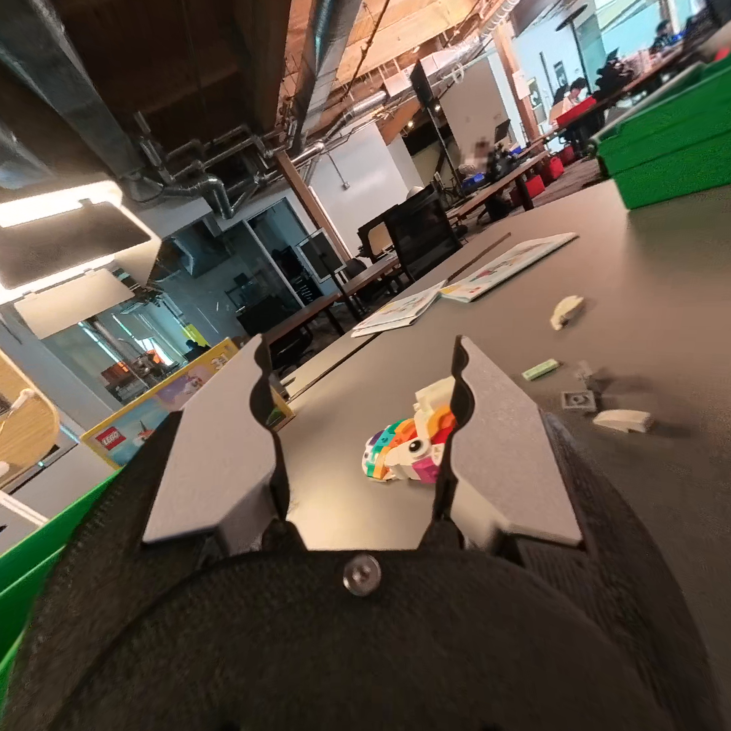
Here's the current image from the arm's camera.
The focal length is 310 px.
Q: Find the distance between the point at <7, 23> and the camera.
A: 164.9 cm
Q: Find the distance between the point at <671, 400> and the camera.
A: 16.3 cm
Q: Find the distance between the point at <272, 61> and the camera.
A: 320.4 cm
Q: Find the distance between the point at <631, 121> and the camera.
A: 33.8 cm
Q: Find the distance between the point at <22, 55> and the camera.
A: 181.6 cm
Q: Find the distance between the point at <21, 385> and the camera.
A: 34.9 cm
